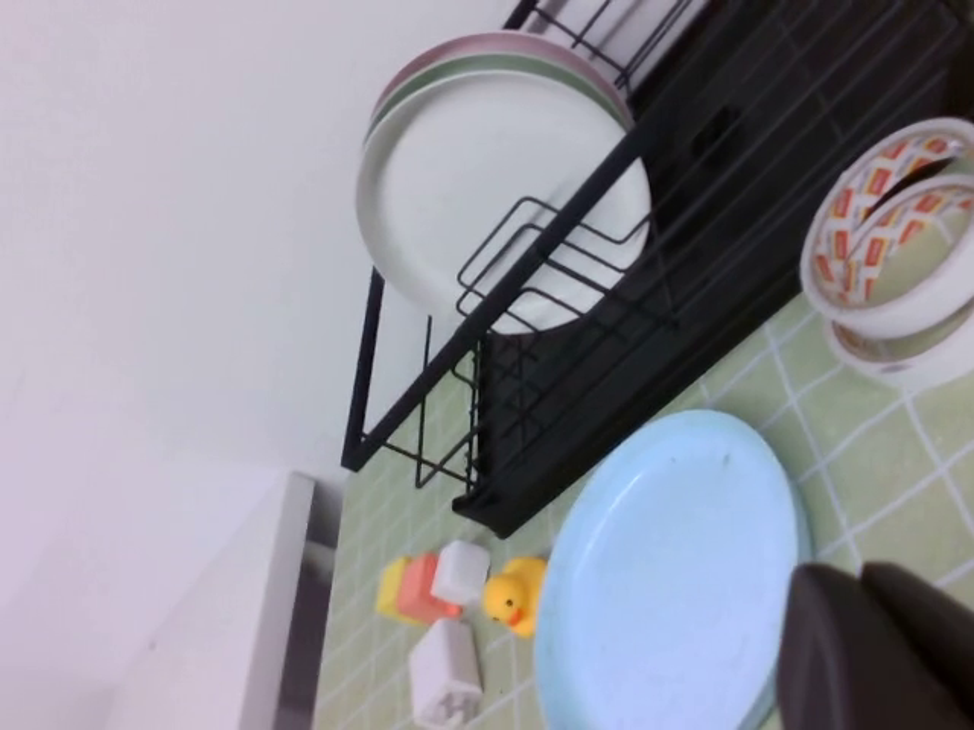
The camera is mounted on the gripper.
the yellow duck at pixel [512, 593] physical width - 1.3 inches
